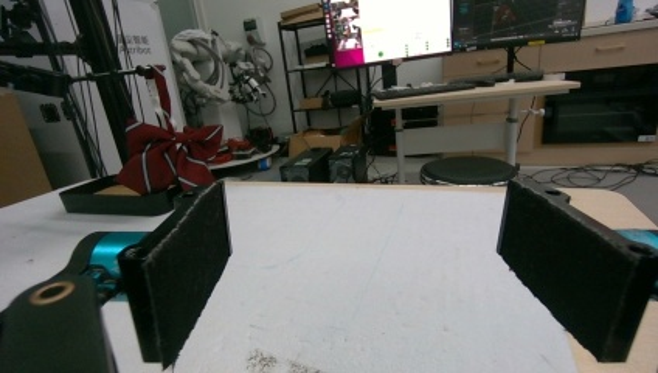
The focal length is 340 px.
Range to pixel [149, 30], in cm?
approximately 220.8cm
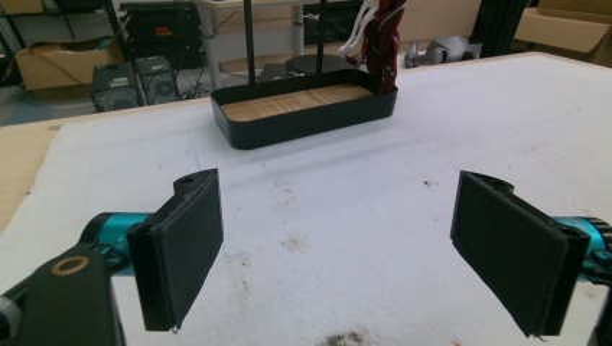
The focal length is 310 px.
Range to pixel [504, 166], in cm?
approximately 28.2cm
